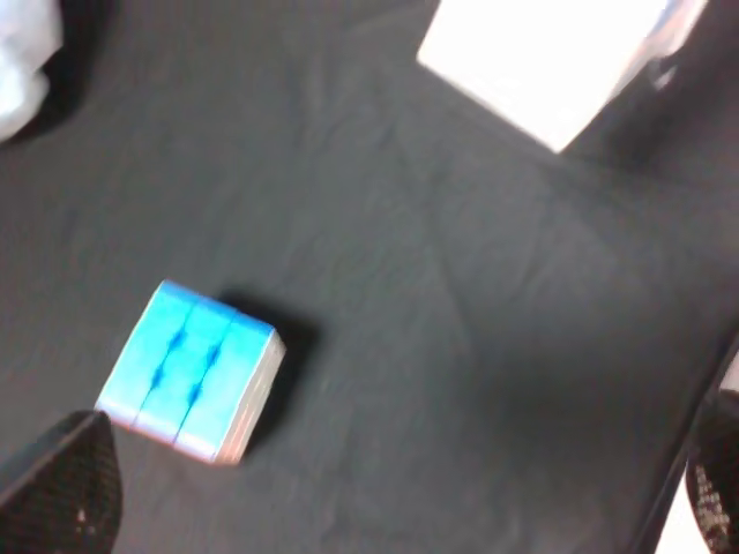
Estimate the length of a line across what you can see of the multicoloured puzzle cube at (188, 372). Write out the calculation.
Actual span ~ 7.3 cm
Edge pixels: (126, 345), (264, 405)
Span in pixels = sqrt((264 - 126)**2 + (405 - 345)**2) = 150 px
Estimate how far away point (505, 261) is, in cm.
38.1
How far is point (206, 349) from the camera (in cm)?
31.1
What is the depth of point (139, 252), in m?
0.383
